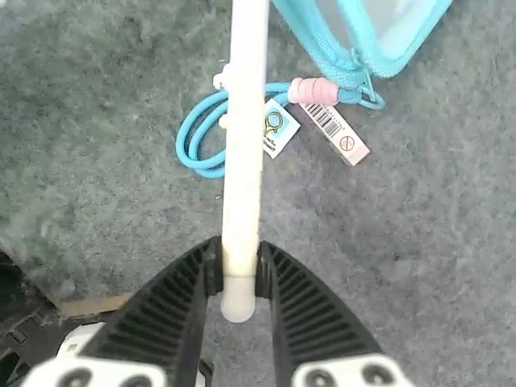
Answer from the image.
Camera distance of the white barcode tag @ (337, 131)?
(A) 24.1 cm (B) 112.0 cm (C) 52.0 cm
A
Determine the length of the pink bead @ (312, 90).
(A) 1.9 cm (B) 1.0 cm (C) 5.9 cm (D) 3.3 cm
D
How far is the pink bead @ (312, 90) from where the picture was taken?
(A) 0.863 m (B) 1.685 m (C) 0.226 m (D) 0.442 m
C
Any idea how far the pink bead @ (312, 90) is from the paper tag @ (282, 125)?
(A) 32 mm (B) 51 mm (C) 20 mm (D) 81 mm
A
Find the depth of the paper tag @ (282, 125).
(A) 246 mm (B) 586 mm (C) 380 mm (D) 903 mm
A
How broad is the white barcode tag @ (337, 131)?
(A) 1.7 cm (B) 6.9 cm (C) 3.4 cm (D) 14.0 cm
A
